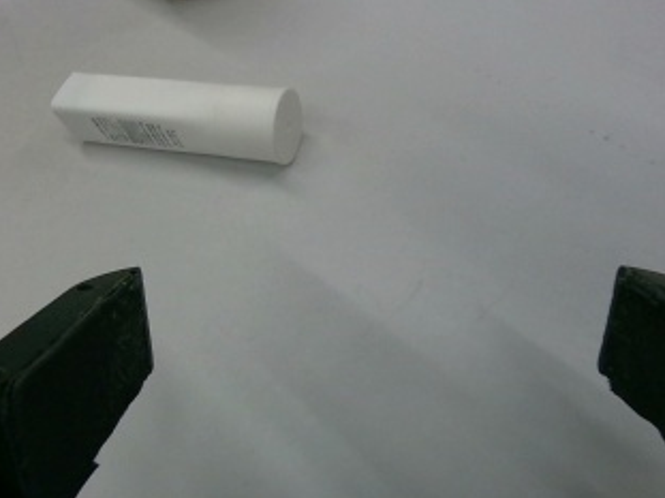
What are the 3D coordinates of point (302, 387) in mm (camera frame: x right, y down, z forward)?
(-8, 37, 124)

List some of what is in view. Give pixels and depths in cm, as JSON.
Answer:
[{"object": "white tube", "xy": [178, 116], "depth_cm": 15.2}]

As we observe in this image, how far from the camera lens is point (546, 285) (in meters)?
0.128

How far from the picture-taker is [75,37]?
0.216m

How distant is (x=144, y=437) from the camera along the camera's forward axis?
123mm

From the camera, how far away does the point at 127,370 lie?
0.265 feet

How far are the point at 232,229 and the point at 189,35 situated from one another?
0.355 feet

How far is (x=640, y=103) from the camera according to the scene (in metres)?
0.154

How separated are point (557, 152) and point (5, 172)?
20.1 cm

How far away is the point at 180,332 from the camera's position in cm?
13.6

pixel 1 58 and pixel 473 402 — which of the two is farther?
pixel 1 58

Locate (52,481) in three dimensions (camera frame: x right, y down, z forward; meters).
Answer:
(-0.038, 0.032, 0.062)

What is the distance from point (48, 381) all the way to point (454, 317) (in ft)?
0.319

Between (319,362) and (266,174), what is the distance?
6.9 centimetres

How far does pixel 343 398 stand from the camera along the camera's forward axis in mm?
121

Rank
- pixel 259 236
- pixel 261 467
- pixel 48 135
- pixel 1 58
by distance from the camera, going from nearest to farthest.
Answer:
pixel 261 467, pixel 259 236, pixel 48 135, pixel 1 58

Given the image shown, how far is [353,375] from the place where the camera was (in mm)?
123

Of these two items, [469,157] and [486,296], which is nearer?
[486,296]
